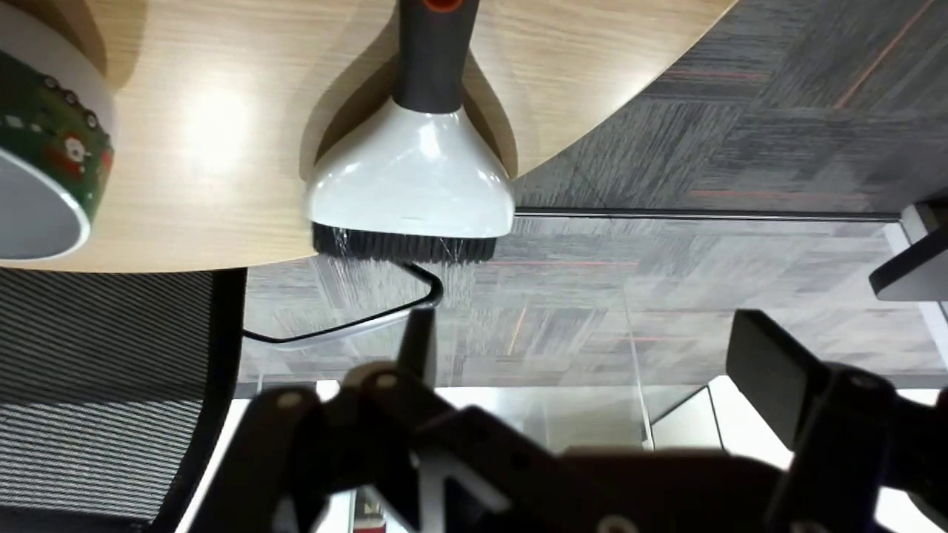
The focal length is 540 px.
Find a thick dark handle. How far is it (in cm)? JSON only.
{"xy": [435, 32], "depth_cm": 24.1}
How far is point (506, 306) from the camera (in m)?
2.513
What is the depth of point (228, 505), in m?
0.082
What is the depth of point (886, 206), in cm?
181.1
